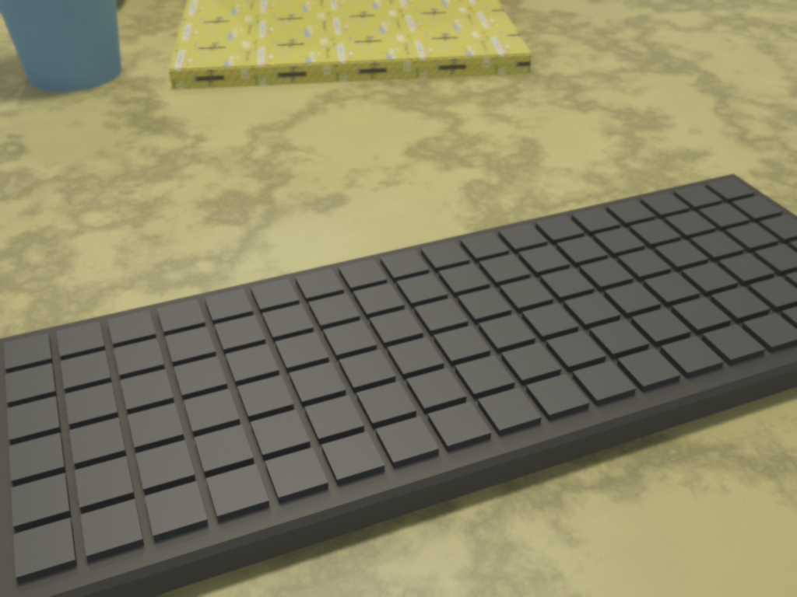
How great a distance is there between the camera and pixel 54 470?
0.271 meters

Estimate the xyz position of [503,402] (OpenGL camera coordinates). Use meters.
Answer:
(0.036, -0.036, -0.295)

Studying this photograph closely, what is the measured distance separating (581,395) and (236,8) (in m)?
0.463

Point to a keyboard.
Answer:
(380, 385)

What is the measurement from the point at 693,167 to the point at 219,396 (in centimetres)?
30.0

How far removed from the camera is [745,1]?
0.692 meters

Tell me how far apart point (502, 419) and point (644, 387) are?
54 mm

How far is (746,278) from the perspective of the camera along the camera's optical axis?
35.3 centimetres

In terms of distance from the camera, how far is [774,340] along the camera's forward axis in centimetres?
32.1

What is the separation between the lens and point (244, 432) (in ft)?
0.944

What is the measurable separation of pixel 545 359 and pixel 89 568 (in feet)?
0.549

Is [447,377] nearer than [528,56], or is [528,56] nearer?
[447,377]

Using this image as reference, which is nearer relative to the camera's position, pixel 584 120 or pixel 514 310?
pixel 514 310

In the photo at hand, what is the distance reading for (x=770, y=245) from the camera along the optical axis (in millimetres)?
376

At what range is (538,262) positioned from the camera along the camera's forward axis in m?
0.363

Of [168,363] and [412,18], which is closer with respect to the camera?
[168,363]

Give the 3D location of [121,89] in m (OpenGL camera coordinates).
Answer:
(-0.181, 0.136, -0.555)

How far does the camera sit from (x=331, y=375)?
12.06 inches
